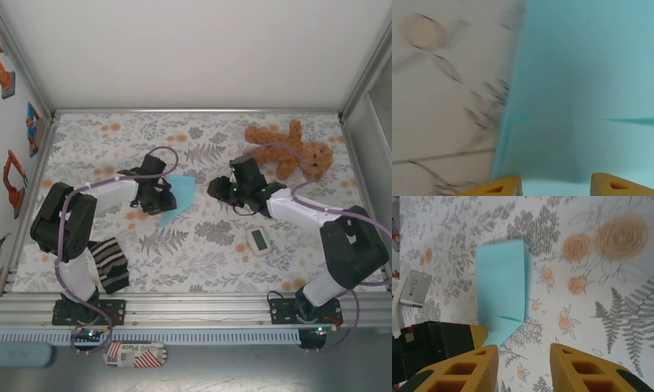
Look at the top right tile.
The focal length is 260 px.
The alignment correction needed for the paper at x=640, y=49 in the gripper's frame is 3.1 cm to the right and 4.3 cm up.
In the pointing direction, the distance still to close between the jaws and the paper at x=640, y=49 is 2.5 cm.
